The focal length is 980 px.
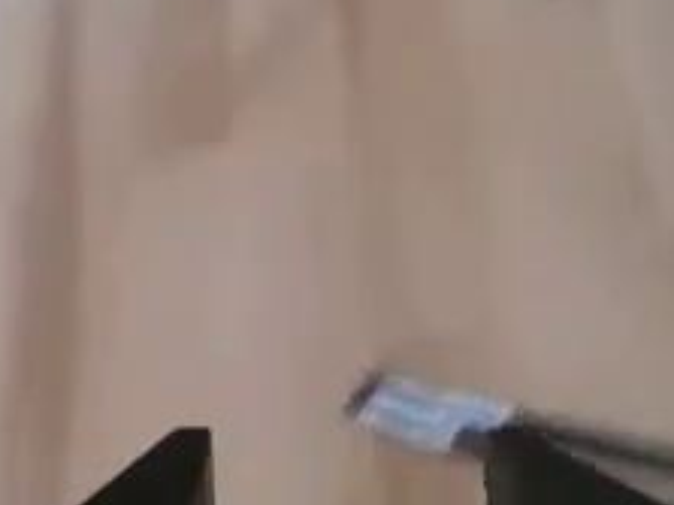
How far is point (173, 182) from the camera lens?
373 mm

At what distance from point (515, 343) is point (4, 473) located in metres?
0.181

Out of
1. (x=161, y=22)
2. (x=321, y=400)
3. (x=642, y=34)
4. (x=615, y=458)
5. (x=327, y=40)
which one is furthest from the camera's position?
(x=161, y=22)

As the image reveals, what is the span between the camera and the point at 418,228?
32.5 centimetres

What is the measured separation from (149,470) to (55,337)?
0.278 meters

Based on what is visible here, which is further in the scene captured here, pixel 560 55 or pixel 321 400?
pixel 560 55

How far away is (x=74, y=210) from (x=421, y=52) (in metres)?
0.147

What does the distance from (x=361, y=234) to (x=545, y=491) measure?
0.807 ft

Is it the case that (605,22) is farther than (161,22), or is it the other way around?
(161,22)

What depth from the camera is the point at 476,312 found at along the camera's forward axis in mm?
303

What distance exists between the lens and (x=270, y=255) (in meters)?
0.341

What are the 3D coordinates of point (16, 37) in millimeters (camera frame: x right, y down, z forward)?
(-150, -100, 454)

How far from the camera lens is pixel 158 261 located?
35.7 centimetres

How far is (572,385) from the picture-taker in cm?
28.1

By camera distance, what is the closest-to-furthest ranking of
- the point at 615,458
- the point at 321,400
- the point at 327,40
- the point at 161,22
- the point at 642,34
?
the point at 615,458, the point at 321,400, the point at 642,34, the point at 327,40, the point at 161,22

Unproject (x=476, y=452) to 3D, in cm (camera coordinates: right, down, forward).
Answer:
(3.9, 5.7, 28.0)

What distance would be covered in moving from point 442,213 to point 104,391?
13.1cm

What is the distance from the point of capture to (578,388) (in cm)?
28.0

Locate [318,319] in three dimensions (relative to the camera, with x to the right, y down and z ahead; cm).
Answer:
(-0.6, 2.2, 32.1)

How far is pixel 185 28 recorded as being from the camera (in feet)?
1.362

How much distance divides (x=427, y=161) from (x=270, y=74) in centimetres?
8.3

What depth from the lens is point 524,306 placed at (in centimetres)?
29.9
